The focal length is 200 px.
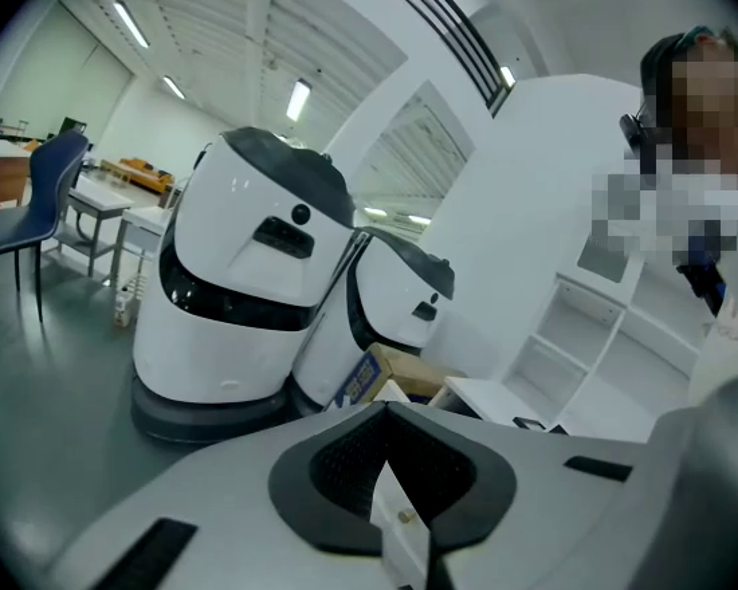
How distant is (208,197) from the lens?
0.374m

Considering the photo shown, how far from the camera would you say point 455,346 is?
1083 millimetres

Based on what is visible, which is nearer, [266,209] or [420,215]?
[266,209]

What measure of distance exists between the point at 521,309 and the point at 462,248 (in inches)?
22.76

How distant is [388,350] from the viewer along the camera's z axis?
63.8 cm

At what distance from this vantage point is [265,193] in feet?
1.376

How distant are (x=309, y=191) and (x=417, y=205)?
3946 millimetres

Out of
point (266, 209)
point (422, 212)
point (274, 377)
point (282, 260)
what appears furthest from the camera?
point (422, 212)

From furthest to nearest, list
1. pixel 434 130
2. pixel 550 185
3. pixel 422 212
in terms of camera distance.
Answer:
pixel 422 212
pixel 434 130
pixel 550 185

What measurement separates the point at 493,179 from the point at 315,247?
4.801ft

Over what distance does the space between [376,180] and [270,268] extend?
165.65 inches

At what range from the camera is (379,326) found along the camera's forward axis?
78.9 cm

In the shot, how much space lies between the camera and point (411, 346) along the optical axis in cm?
92.5

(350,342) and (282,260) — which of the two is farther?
(350,342)

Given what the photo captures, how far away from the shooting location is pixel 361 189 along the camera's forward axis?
4926 mm

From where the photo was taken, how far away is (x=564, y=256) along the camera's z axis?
0.577m

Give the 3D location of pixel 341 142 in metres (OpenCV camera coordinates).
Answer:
(-0.182, -0.949, 1.098)

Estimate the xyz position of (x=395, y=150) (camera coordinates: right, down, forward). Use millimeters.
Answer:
(353, -2106, 2586)

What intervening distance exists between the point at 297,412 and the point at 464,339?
0.935m

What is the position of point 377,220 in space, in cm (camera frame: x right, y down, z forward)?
(24.6, -224.8, 590.6)

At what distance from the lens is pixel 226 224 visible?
1.321 ft

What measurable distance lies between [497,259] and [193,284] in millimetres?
1355

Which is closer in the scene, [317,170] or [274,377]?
[317,170]
